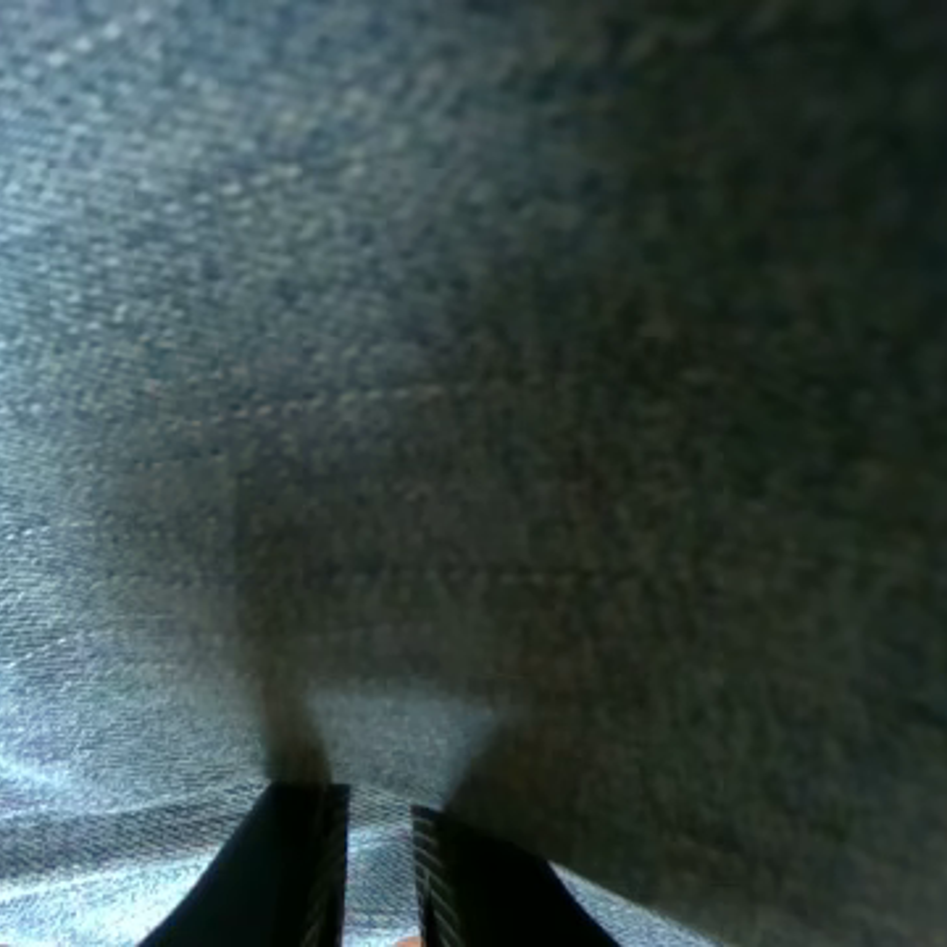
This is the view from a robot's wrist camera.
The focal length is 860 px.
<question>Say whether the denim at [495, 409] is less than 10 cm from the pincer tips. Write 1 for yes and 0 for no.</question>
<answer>1</answer>
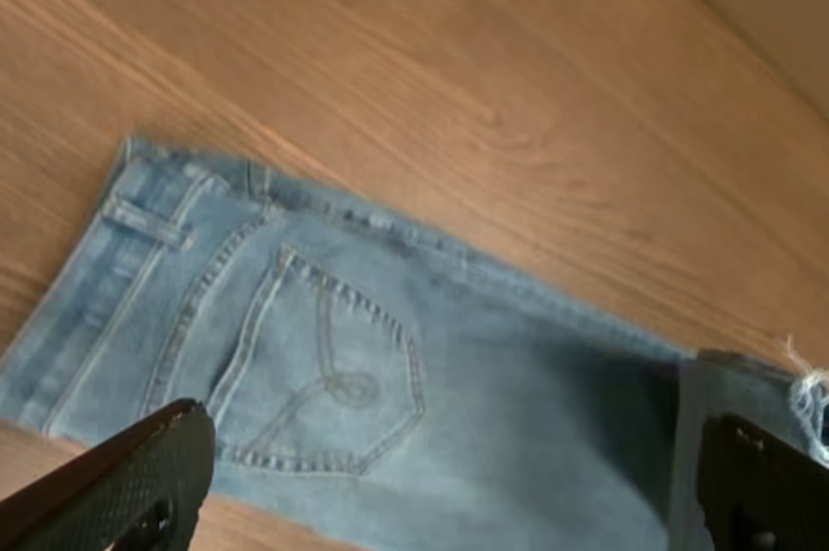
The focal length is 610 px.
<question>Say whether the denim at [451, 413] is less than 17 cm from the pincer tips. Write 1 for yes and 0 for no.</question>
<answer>0</answer>
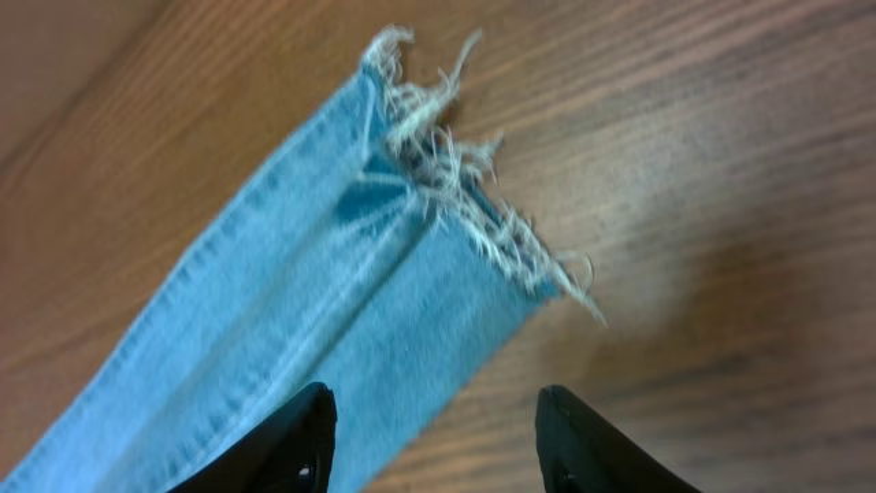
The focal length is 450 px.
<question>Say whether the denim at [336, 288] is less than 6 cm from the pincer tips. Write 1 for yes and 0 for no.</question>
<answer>0</answer>
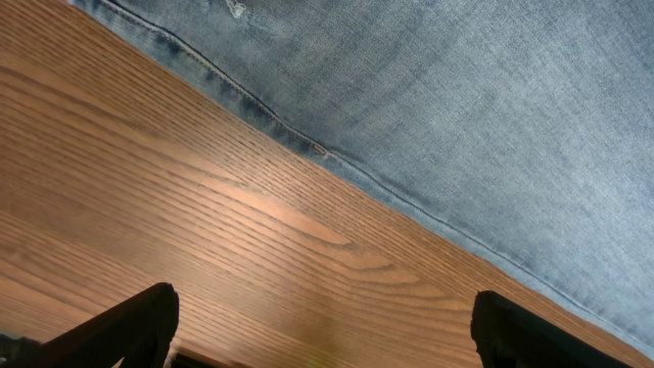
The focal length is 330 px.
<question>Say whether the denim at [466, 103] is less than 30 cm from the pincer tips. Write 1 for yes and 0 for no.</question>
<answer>1</answer>
